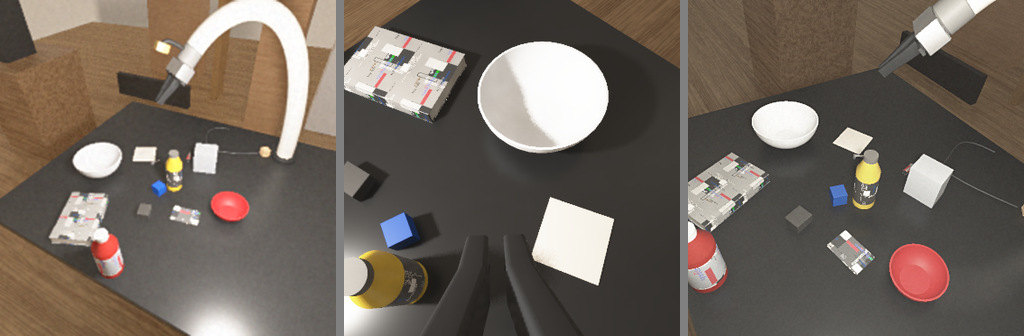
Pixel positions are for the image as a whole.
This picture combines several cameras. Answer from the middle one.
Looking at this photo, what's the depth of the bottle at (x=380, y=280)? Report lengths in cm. 26.9 centimeters
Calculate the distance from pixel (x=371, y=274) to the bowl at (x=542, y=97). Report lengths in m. 0.338 meters
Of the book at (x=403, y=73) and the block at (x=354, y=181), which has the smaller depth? the block
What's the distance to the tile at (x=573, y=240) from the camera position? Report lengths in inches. 15.7 inches
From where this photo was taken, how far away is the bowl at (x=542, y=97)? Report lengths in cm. 47.5 centimeters
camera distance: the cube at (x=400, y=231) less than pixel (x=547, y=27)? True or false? true
